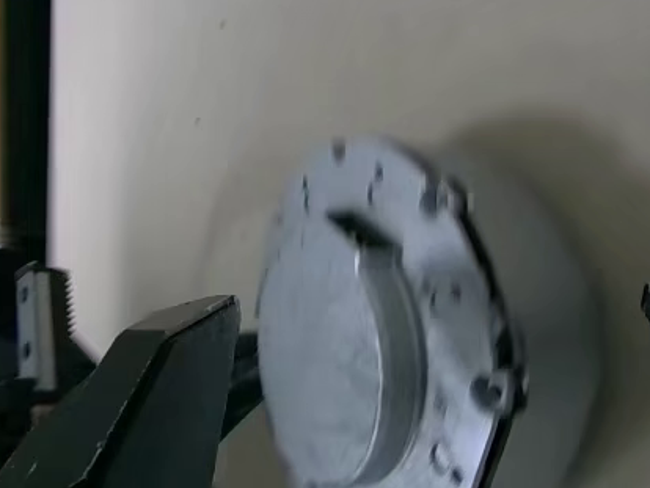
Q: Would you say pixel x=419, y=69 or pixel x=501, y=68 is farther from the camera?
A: Pixel x=419, y=69.
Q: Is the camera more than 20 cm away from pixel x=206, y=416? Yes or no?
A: No.
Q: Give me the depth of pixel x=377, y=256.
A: 12.4 cm.
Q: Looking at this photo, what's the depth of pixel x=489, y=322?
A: 9.9 cm.
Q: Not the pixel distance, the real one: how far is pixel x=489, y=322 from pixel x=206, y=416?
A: 4.7 cm.
